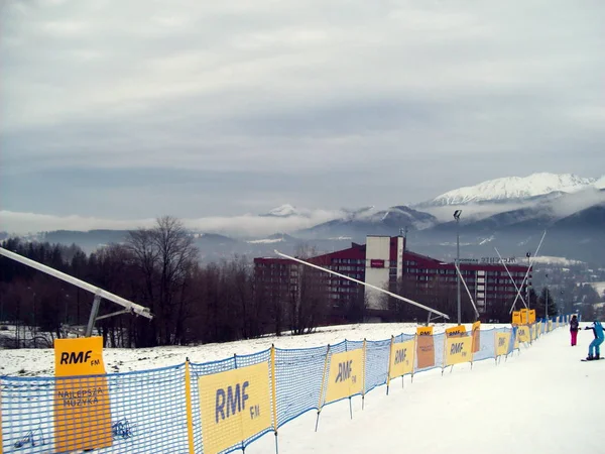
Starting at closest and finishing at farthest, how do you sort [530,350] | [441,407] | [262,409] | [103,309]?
[262,409] → [441,407] → [530,350] → [103,309]

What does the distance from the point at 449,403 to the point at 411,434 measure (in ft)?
12.6

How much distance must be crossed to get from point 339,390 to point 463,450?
3.83 metres

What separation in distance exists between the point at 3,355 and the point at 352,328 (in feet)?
125

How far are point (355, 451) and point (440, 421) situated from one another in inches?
124

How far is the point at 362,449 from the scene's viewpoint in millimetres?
11328

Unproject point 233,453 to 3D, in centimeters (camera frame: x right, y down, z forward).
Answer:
(-115, 377, 1143)

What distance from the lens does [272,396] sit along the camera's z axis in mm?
11703

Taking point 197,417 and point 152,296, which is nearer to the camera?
point 197,417

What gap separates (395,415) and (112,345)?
2301 inches

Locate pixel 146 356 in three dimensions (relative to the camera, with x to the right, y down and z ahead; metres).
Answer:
(-9.63, 8.01, 42.38)

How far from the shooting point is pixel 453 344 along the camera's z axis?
24.6 meters

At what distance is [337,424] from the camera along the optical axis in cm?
1359

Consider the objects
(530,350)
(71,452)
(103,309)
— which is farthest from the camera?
(103,309)

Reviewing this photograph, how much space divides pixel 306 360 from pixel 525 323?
32.9 meters

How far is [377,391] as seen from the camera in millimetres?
18297

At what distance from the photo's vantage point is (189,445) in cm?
934

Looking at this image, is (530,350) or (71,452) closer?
(71,452)

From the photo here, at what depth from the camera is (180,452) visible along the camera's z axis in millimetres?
9844

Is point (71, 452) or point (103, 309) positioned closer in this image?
point (71, 452)

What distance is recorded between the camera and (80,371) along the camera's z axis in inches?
466

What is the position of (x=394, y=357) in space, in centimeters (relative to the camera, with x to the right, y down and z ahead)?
(256, 363, 1905)

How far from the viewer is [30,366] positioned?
32219mm
